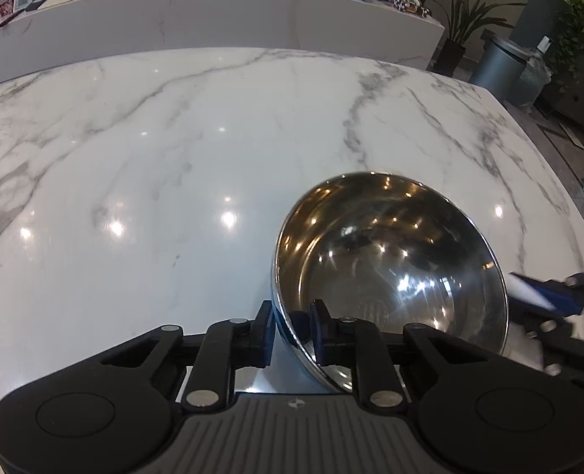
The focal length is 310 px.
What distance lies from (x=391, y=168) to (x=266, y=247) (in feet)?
0.505

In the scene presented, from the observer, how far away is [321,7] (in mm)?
1066

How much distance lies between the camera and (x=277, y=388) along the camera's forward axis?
16.6 cm

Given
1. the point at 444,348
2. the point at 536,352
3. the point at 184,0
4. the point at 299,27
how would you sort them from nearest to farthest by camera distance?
the point at 444,348 < the point at 536,352 < the point at 184,0 < the point at 299,27

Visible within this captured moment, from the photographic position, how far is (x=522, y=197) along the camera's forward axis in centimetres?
32.2

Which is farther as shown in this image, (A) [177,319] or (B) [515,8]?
(B) [515,8]

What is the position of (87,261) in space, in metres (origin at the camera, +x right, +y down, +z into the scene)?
(-0.141, 0.017, 0.182)

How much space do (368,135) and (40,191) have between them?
32.2cm

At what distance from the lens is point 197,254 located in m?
0.202

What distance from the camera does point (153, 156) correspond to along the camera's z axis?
241 millimetres

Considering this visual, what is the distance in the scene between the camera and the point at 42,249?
17.7 centimetres

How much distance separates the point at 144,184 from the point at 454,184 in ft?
0.979

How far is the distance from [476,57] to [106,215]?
2.215 m

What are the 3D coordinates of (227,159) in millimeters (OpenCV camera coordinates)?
(-54, -65, 253)

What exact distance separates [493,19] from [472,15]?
16.8 cm

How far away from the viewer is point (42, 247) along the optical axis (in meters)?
0.178

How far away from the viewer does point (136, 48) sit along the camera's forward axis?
103.8 cm

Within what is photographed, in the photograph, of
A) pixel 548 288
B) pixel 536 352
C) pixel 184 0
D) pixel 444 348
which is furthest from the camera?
pixel 184 0

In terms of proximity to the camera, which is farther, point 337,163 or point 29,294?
point 337,163

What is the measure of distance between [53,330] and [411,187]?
0.785 ft

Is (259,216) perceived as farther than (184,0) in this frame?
No

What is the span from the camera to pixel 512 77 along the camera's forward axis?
123.7 cm

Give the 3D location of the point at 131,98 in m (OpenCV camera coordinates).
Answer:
(-0.172, -0.148, 0.280)
